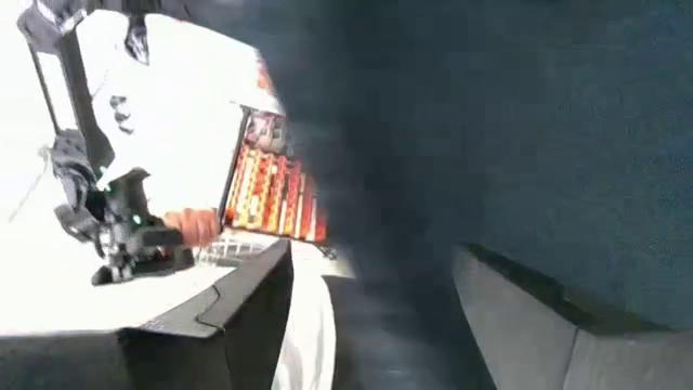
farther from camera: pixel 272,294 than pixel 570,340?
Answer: Yes
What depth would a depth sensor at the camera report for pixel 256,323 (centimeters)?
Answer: About 7.0 centimeters from the camera.
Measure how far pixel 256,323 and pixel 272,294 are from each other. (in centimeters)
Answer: I'd say 1.1 centimeters.
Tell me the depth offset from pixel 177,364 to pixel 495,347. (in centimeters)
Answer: By about 4.0 centimeters.
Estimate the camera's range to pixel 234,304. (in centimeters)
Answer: I'd say 6.4 centimeters.
